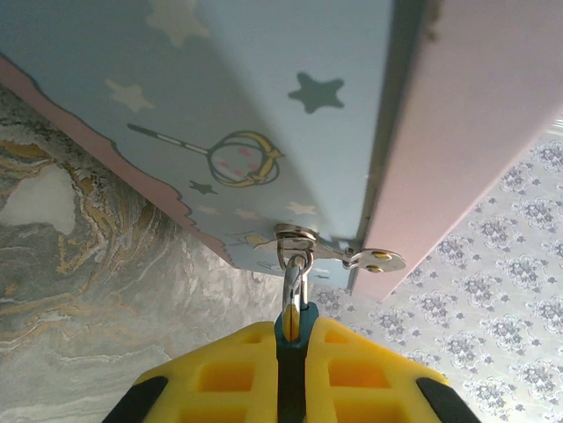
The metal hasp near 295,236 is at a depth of 9.3 centimeters.
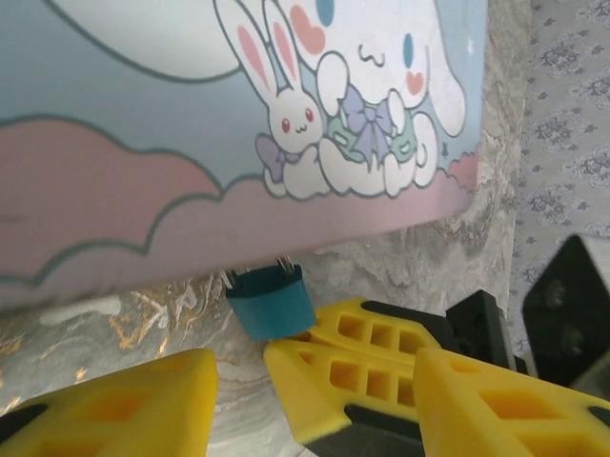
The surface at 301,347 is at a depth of 13.5 centimeters.
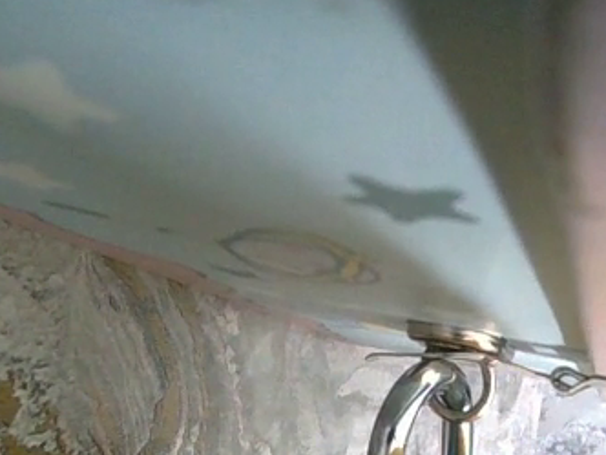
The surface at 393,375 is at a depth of 20.2 centimeters.
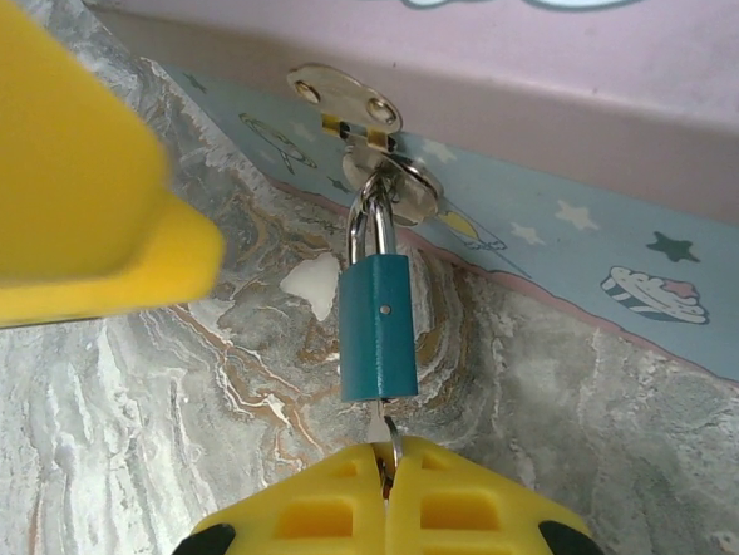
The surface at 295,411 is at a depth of 13.0 centimeters.
